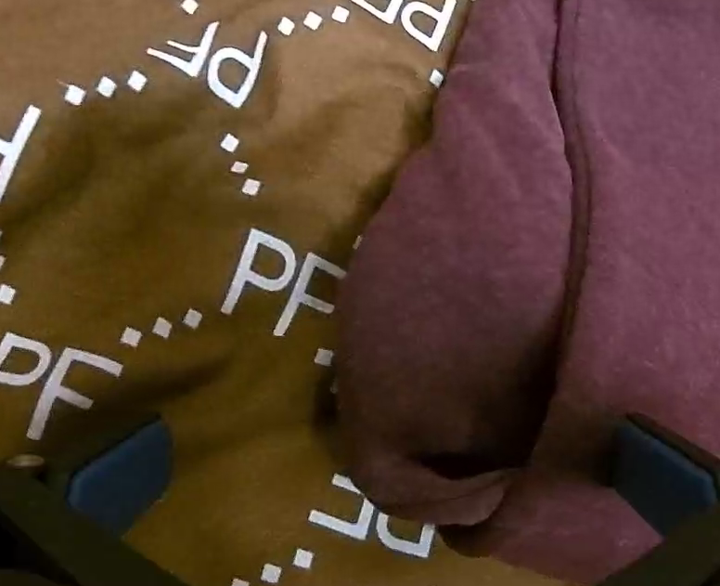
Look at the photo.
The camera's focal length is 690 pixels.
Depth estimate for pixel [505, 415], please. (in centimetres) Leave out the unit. 16.0
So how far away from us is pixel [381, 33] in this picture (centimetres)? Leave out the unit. 21.1
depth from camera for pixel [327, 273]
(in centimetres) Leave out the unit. 19.4
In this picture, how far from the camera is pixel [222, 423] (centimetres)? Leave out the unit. 17.3
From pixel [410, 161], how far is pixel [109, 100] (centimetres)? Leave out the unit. 8.4
